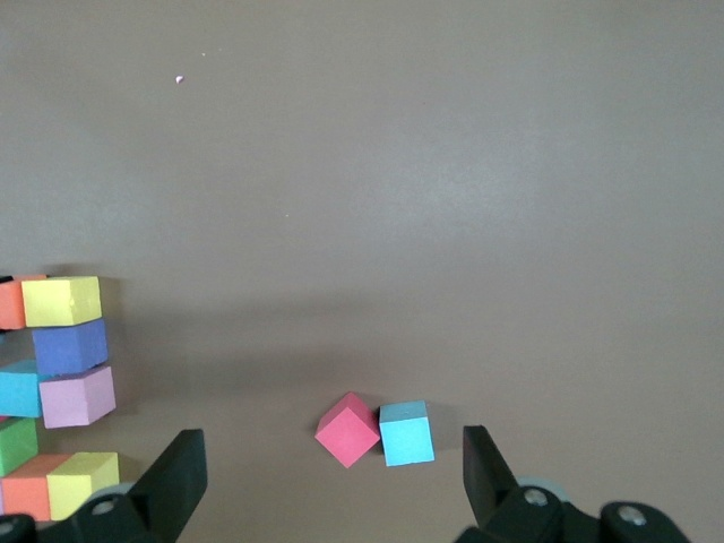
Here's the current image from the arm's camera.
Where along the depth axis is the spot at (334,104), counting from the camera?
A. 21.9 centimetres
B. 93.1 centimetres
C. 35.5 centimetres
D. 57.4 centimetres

D

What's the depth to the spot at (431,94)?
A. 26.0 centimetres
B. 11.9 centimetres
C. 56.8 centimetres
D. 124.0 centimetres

C

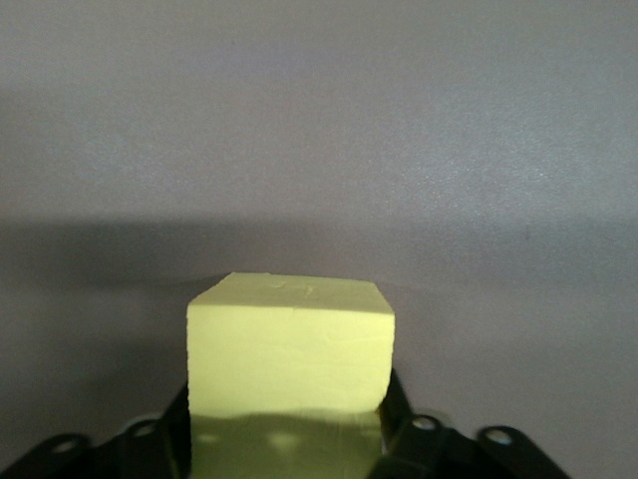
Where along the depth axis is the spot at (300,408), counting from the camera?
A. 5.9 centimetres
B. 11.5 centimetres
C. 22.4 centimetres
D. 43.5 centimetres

B

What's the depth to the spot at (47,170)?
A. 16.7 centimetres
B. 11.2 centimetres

A

